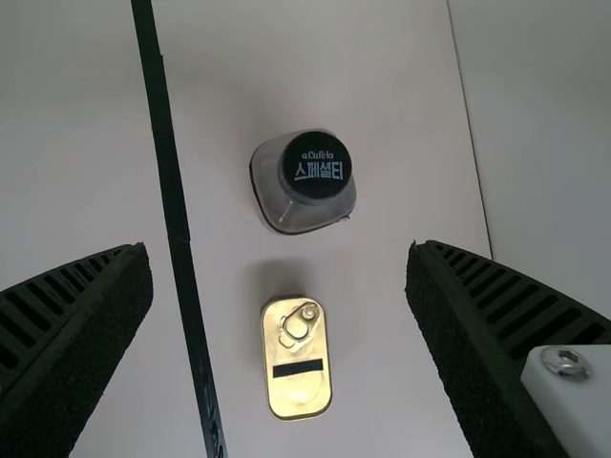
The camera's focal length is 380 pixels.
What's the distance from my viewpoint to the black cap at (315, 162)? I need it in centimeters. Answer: 20.3
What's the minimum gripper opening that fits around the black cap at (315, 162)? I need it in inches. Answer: 1.5
